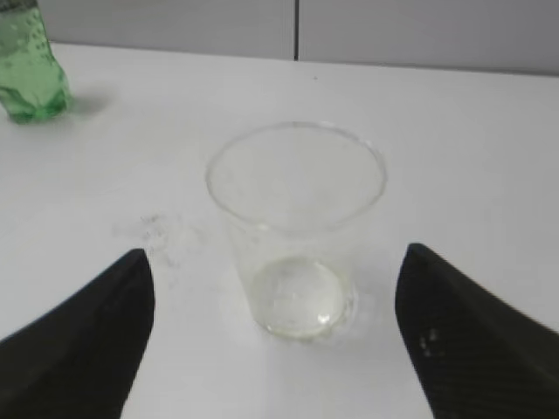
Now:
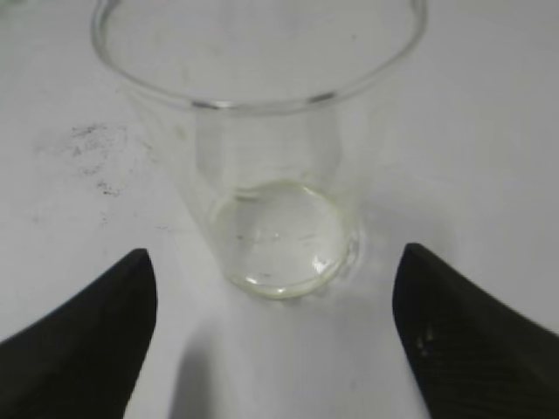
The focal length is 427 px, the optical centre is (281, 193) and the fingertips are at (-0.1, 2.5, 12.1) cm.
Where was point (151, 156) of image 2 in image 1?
[200, 238]
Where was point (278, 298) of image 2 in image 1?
[297, 338]
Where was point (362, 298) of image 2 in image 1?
[356, 338]
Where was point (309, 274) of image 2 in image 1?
[319, 322]
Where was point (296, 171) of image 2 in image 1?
[310, 252]
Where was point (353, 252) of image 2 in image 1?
[349, 308]
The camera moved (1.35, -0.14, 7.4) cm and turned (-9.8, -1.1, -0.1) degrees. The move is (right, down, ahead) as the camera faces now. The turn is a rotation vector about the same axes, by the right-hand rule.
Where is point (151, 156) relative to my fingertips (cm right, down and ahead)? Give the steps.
In image 1: (200, 238)
Lens distortion: small
Without the rotation = (200, 238) rotated by (9.8, 1.1, 0.1) degrees = (209, 165)
Disparity in x = 209 - 151 = 58 px
Pixels from centre = 209 - 281 = -72 px
Depth = (focal length × move right - pixels from centre × move ahead) / disparity = (427 × 1.35 - (-72) × 7.4) / 58 = (576.45 - (-532.8)) / 58 = 1109.25 / 58 = 19.1 cm
Right of the camera = (x - centre x) × depth / focal length = (151 - 281) × 19.1 / 427 = -5.8 cm
Down from the camera = (y - centre y) × depth / focal length = (156 - 193) × 19.1 / 427 = -1.7 cm
Offset = (right, down, depth) - fingertips = (-5.8, -1.7, 19.1) - (-0.1, 2.5, 12.1) = (-5.7, -4.2, 7.0) cm
Would closing now pinch that exact spot? no
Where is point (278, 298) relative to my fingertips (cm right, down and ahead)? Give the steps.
In image 1: (297, 338)
Lens distortion: small
Without the rotation = (297, 338) rotated by (9.8, 1.1, 0.1) degrees = (304, 260)
Disparity in y = 260 - 298 = -38 px
Pixels from centre = 260 - 193 = 67 px
Depth = (focal length × move down - pixels from centre × move ahead) / disparity = (427 × (-0.14) - 67 × 7.4) / (-38) = (-59.78 - 495.8) / (-38) = -555.58 / (-38) = 14.6 cm
Right of the camera = (x - centre x) × depth / focal length = (278 - 281) × 14.6 / 427 = -0.1 cm
Down from the camera = (y - centre y) × depth / focal length = (298 - 193) × 14.6 / 427 = 3.6 cm
Offset = (right, down, depth) - fingertips = (-0.1, 3.6, 14.6) - (-0.1, 2.5, 12.1) = (0.0, 1.1, 2.5) cm
Would closing now pinch that exact spot? no
